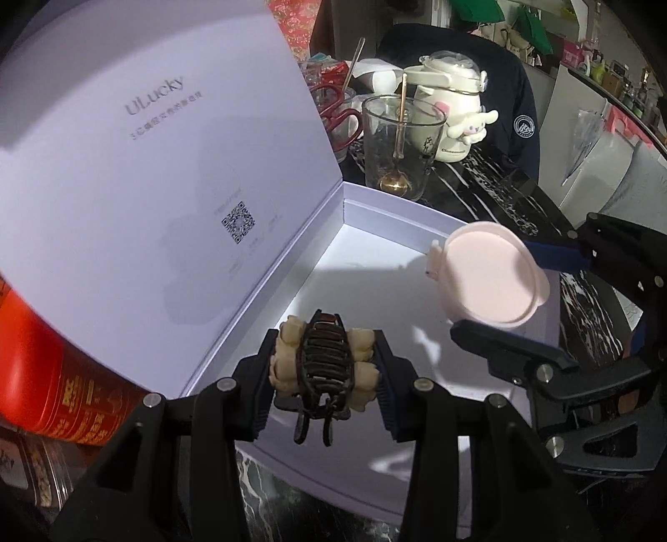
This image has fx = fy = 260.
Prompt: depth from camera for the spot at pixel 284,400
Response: 8.7 cm.

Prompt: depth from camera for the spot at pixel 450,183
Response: 30.8 cm.

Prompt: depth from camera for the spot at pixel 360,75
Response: 44.6 cm.

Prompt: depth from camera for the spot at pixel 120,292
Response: 9.3 cm.

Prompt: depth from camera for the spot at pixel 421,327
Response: 20.2 cm.

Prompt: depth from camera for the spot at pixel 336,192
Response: 22.1 cm.

